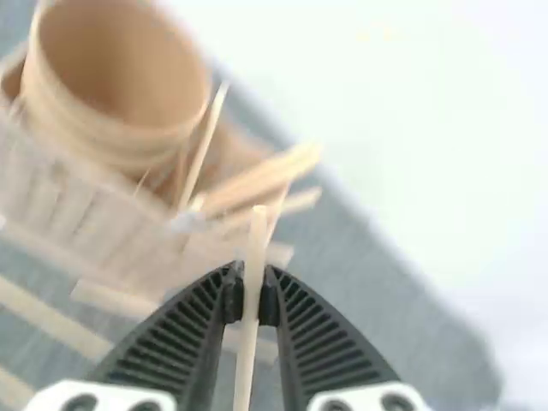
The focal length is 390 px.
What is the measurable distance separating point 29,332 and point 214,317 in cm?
24.2

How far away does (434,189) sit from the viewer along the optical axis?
0.471 meters

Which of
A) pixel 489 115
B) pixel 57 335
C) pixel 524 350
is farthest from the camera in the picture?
pixel 524 350

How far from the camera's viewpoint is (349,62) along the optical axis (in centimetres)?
40.7

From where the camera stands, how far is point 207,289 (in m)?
0.115

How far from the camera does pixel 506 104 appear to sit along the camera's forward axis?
378mm

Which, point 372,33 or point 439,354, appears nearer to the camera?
point 372,33

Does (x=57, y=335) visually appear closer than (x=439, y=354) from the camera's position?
Yes

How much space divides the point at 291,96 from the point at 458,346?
1.371 ft

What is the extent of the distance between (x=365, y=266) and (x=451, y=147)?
0.179 metres

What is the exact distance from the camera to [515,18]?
1.071 feet

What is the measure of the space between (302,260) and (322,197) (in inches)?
4.11

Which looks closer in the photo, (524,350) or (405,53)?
(405,53)

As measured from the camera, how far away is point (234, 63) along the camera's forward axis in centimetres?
47.3

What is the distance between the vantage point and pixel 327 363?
8.6 centimetres

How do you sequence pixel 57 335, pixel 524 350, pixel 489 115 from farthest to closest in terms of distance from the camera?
1. pixel 524 350
2. pixel 489 115
3. pixel 57 335

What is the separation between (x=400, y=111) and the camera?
1.387 feet

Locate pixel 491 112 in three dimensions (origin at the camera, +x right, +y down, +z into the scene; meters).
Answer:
(0.220, -0.091, 0.389)

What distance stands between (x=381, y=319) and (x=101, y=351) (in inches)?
12.91

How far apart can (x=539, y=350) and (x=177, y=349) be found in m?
0.662

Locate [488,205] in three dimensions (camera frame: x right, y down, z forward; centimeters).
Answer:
(25.7, 0.2, 45.9)

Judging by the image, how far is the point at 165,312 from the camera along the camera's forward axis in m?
0.100

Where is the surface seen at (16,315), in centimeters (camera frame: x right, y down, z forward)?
(-17.9, 7.9, 27.6)
